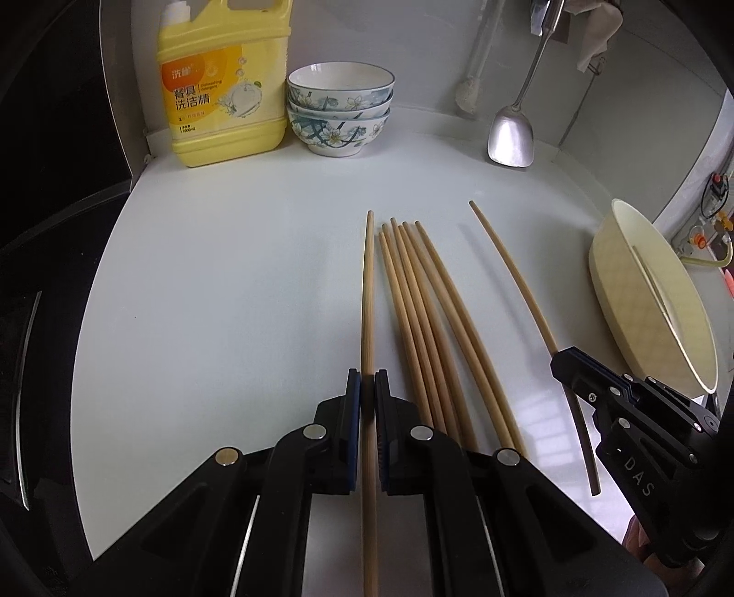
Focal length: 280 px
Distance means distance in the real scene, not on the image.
The direct distance between point [280, 370] and point [352, 445] works out to 9.8 centimeters.
Point [417, 447] has a depth from the camera of 7.3 centimeters.
The camera is separated from point [490, 374] by 17.6 centimeters.
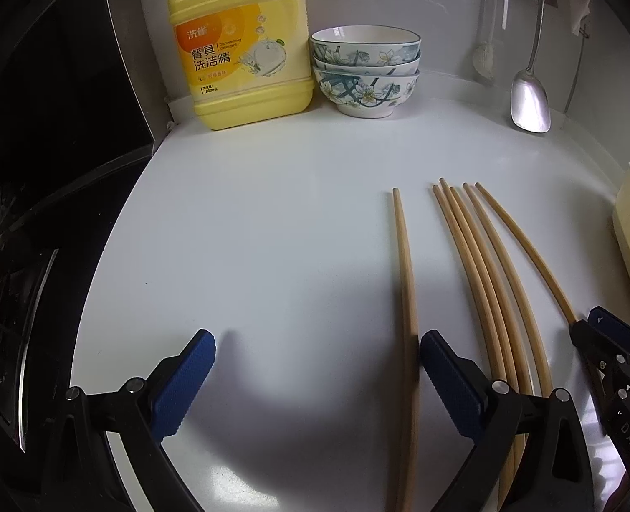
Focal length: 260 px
The direct distance between point [446, 354] and point [498, 226] works out to 12.4 centimeters.
Point [153, 302] has a depth from the camera of 13.7 centimeters.
The camera is separated from point [446, 354] by 8.5 centimeters.
